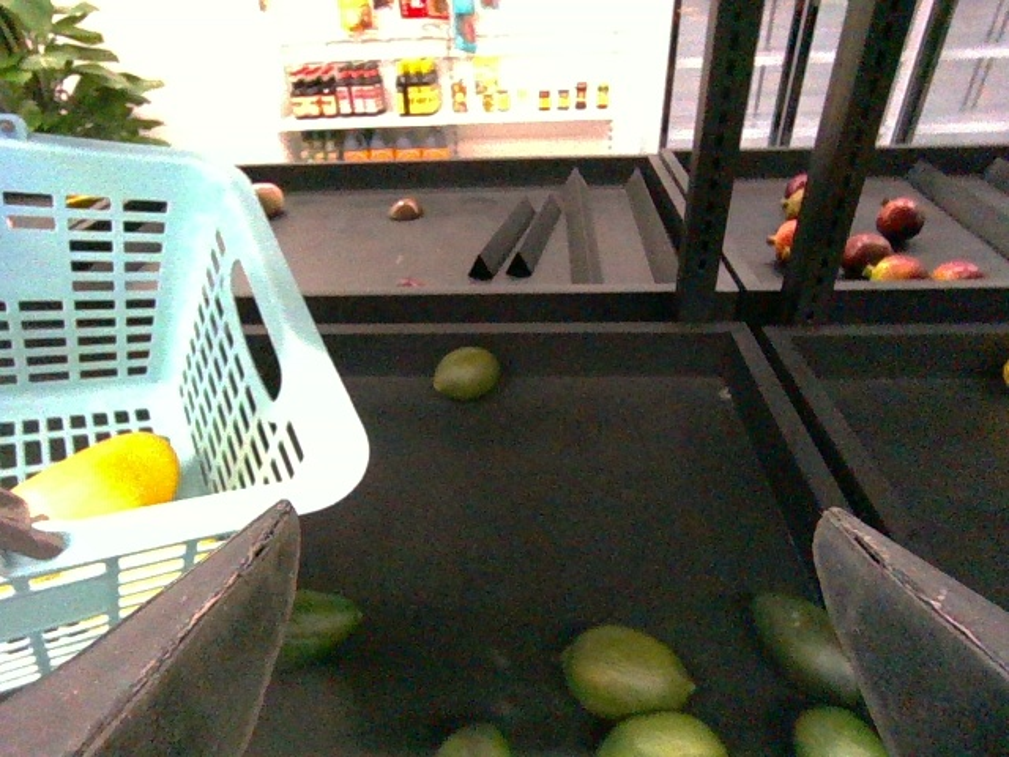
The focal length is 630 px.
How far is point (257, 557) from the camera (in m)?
0.084
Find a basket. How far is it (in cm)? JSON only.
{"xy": [128, 240], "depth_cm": 40.1}
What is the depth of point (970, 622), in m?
0.072
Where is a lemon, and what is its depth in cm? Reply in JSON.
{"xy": [621, 671], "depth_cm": 44.4}
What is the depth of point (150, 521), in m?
0.218
